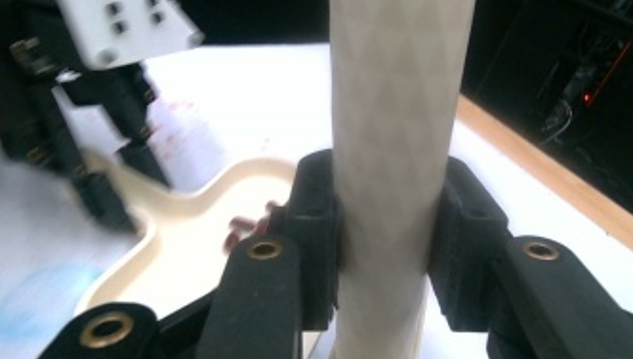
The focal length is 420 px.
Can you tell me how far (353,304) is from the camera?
0.10 meters

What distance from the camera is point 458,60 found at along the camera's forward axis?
0.07 meters

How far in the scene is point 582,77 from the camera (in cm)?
165.5

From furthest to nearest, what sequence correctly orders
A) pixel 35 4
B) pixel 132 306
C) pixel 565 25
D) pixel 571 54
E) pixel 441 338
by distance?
pixel 571 54 > pixel 565 25 > pixel 441 338 > pixel 35 4 > pixel 132 306

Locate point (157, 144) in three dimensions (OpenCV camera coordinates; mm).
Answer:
(-121, -27, 325)

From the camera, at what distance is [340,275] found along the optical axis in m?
0.10

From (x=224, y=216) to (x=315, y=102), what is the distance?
0.19m

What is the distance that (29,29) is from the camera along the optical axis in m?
0.18

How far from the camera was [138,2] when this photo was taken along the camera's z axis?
17.7 centimetres

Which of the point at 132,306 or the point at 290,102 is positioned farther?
the point at 290,102

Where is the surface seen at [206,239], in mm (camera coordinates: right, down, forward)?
(-69, 38, 269)

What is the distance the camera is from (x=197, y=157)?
32.0 centimetres

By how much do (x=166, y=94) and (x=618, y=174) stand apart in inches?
72.30

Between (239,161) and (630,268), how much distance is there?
316mm

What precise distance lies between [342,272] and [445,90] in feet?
0.16

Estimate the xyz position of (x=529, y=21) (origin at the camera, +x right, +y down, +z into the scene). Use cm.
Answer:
(73.1, -54.1, 136.5)

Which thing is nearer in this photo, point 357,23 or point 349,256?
point 357,23

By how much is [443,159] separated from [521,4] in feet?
5.12

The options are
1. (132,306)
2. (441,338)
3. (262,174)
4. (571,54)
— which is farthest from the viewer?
(571,54)

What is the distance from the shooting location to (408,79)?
0.219 feet

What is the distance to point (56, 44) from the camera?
0.18 metres

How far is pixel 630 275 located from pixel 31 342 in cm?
38.8

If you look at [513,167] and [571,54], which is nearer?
[513,167]
